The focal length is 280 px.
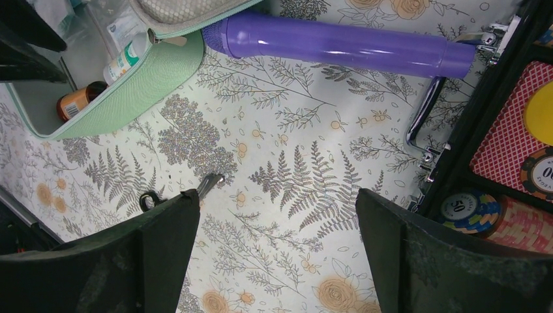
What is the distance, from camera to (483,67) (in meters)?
0.228

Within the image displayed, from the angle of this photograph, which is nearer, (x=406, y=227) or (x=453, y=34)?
(x=406, y=227)

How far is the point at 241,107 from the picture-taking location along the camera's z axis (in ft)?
1.035

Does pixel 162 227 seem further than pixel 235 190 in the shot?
No

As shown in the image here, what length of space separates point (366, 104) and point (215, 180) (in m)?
0.193

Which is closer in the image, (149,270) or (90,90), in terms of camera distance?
(149,270)

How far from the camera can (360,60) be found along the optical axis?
0.765ft

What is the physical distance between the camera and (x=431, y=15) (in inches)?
9.30

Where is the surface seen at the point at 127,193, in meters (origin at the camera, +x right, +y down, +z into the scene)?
(-0.219, 0.049, 0.405)

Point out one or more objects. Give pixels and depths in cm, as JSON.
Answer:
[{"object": "kit", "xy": [140, 88], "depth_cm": 30.0}]

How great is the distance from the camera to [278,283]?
0.338m

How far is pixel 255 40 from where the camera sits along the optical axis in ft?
0.833

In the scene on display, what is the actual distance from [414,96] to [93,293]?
26.3cm

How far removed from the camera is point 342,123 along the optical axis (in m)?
0.278

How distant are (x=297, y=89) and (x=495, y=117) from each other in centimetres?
17.0

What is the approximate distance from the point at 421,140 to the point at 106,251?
0.838 feet

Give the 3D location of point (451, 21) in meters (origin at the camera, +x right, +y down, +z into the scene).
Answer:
(0.143, -0.115, 0.232)

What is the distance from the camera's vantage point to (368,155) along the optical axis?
0.275 m
